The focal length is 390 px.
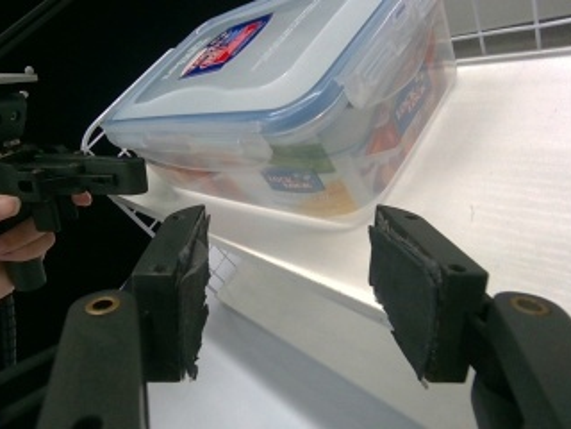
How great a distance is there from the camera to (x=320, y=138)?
143 mm

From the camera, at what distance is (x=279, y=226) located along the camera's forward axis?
20.0 centimetres

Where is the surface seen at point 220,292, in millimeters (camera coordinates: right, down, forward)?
(-81, 96, 476)

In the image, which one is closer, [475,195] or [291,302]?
[475,195]

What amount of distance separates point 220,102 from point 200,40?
0.100m

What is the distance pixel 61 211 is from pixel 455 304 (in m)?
0.285

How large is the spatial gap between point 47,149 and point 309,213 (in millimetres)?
233

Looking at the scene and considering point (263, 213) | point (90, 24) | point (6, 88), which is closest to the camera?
point (263, 213)

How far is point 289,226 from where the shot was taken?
0.644ft

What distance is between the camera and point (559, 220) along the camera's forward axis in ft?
0.447

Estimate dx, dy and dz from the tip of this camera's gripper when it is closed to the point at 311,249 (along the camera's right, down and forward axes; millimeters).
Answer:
(11, 10, 67)

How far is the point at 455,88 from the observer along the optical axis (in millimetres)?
205

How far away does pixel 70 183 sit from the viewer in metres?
0.252

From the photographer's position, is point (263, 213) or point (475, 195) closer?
point (475, 195)

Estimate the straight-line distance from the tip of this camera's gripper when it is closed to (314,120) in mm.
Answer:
46

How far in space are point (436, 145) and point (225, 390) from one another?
0.327m

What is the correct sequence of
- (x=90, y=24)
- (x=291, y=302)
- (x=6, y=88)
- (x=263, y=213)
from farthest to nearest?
1. (x=90, y=24)
2. (x=291, y=302)
3. (x=6, y=88)
4. (x=263, y=213)

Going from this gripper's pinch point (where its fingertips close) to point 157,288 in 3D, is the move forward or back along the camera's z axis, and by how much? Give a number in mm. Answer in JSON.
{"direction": "back", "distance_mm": 48}

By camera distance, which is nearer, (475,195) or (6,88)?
(475,195)

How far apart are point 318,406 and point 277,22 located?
305 mm

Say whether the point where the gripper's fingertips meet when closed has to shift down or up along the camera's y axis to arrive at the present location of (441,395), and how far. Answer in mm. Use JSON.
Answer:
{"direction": "down", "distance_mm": 126}

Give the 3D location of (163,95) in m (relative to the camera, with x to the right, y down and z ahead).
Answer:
(-0.066, -0.064, 0.205)

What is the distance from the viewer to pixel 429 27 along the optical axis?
17.1 centimetres

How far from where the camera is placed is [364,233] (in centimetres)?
17.1

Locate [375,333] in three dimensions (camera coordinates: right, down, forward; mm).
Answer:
(78, 104, 344)

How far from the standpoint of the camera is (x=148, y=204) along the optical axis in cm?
29.3
